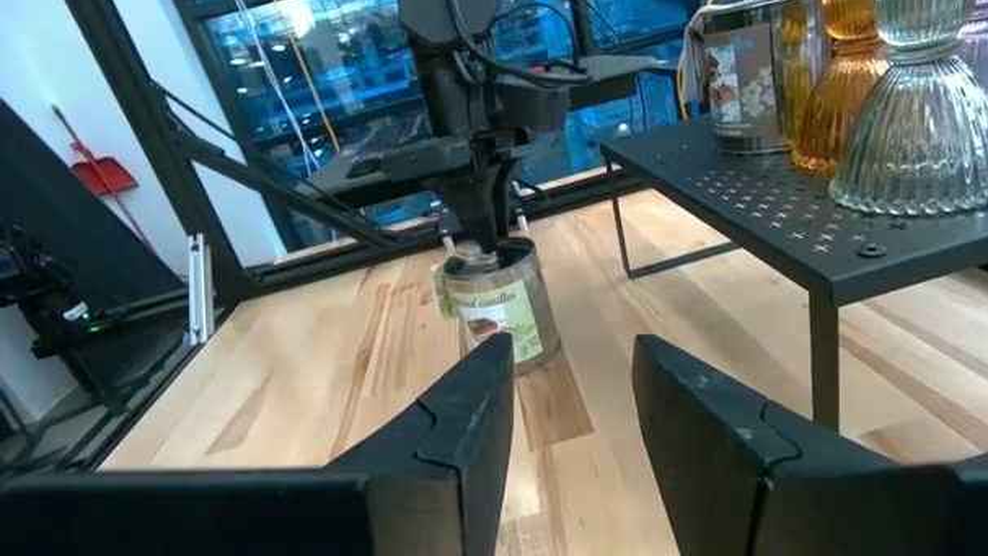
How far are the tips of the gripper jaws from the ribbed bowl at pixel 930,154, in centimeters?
18.3 centimeters
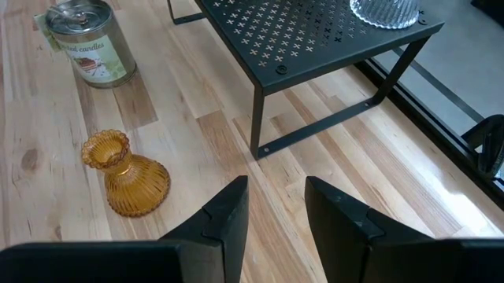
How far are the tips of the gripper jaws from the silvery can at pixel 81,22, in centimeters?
33.6 centimeters
